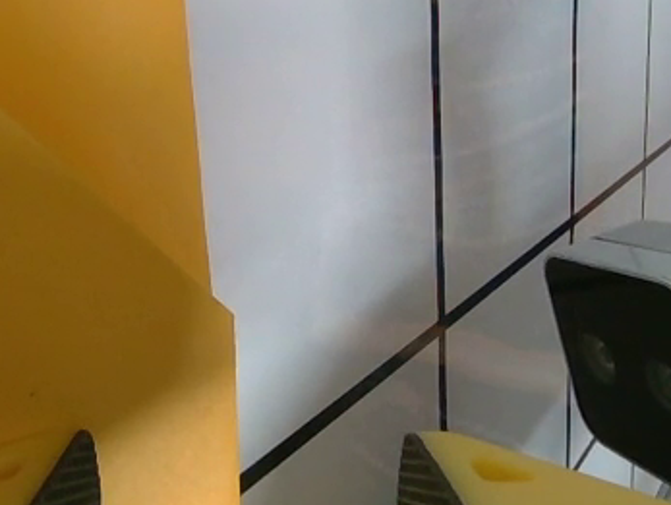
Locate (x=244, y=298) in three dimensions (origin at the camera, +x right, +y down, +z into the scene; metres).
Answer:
(-0.015, 0.008, 0.127)

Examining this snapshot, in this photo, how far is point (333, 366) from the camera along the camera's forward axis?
0.505 ft

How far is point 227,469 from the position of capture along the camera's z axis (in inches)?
4.71

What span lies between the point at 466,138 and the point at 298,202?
7.1cm

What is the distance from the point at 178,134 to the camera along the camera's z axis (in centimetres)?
10.3

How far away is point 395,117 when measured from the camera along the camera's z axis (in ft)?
0.529

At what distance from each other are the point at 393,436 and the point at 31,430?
105 mm

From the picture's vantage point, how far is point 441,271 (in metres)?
0.190

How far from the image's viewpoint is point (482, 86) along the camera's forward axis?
196mm

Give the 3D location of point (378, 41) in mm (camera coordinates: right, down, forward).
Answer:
(8, -42, 152)

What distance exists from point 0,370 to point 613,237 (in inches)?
4.94

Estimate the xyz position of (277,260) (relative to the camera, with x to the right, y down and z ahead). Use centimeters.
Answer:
(-1.0, 0.1, 13.4)

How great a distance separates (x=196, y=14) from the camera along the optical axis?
10.9 cm

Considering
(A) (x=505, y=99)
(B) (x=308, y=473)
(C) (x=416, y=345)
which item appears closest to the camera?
(B) (x=308, y=473)

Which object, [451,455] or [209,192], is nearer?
[451,455]

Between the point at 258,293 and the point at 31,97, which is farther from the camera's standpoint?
the point at 258,293

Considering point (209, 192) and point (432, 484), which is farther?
point (209, 192)

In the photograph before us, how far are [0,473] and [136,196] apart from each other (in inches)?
1.46

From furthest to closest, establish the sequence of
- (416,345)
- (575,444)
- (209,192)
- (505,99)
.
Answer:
(575,444) > (505,99) > (416,345) > (209,192)

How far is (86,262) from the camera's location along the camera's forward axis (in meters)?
0.089

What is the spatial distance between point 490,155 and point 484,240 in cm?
2.3

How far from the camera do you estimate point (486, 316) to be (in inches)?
8.54
